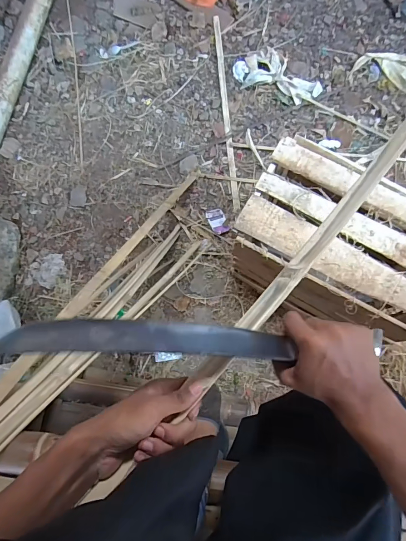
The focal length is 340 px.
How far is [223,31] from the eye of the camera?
58.52 inches

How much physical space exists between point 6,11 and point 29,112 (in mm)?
424

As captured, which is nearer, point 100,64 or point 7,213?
point 7,213

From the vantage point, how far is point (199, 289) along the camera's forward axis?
1.223 metres

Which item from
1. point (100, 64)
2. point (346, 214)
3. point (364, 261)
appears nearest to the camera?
point (346, 214)

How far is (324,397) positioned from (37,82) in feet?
5.412

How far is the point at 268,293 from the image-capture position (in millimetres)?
400

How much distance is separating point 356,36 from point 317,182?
3.478 feet

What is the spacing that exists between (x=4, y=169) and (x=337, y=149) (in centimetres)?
131.0

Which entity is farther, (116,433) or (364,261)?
(364,261)

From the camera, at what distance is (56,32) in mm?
1478

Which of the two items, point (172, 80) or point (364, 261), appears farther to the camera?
point (172, 80)

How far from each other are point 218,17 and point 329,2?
501mm

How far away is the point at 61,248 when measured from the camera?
1.275 metres

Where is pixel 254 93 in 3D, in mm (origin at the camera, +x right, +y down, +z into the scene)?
(209, -720, 1400)

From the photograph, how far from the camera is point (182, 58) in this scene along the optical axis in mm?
1460

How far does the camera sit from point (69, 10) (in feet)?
4.874

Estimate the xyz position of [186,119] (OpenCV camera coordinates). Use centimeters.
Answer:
(-6.7, -60.9, 138.7)

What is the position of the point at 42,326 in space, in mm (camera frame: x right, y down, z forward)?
(-137, 48, 293)

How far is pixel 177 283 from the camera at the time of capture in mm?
1212

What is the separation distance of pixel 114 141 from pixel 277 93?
0.686 metres

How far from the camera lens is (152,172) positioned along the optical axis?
1.336 metres

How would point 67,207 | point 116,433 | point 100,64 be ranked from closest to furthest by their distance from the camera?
point 116,433
point 67,207
point 100,64
